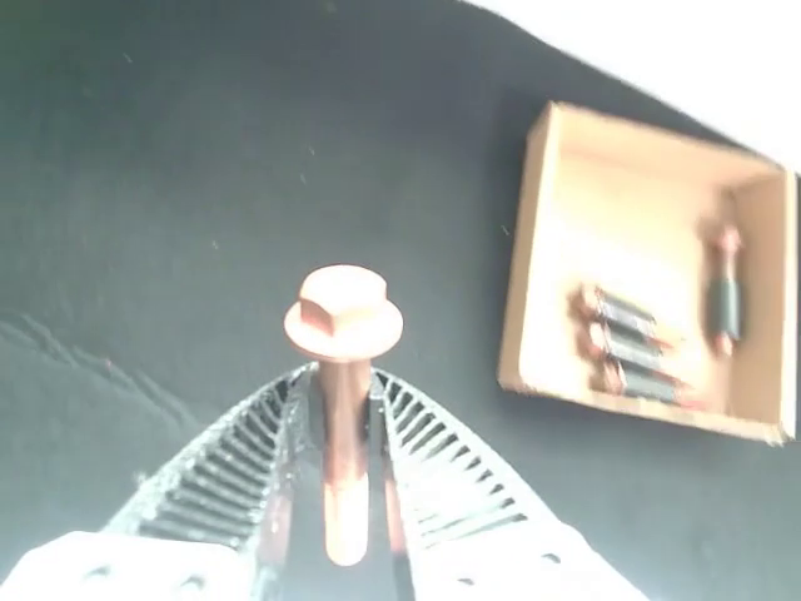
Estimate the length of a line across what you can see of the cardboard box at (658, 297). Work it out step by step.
True span ≈ 15.6 cm
Opposite edges: (636, 414), (690, 138)
Apparent span = sqrt((690 - 636)^2 + (414 - 138)^2) = 281 px
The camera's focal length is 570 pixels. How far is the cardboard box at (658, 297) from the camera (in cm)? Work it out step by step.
Distance = focal length * true span / apparent span = 570 * 15.6 / 281 = 31.6 cm
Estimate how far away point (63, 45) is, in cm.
30.8
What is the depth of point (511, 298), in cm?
31.8
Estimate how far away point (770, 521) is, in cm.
32.0
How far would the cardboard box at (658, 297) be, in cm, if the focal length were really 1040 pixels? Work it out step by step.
Distance = focal length * true span / apparent span = 1040 * 15.6 / 281 = 57.7 cm
